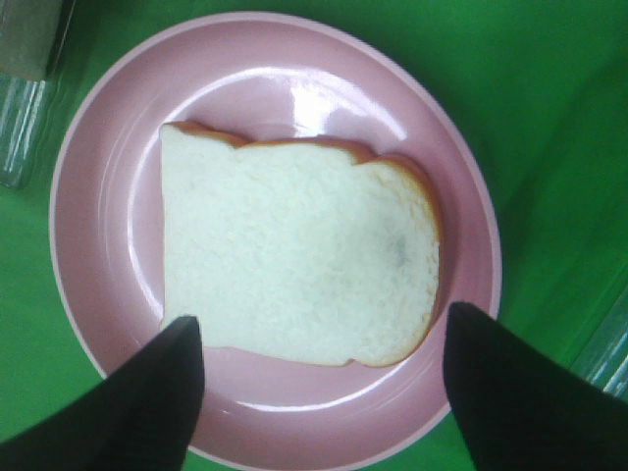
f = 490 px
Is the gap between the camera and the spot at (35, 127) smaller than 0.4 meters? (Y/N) Y
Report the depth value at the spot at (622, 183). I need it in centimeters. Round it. about 21 centimeters
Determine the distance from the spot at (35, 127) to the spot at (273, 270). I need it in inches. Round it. about 6 inches
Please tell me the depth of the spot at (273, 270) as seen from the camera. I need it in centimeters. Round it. about 22 centimeters
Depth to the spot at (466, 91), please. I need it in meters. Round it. about 0.21 meters
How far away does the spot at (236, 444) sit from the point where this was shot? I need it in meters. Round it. about 0.25 meters
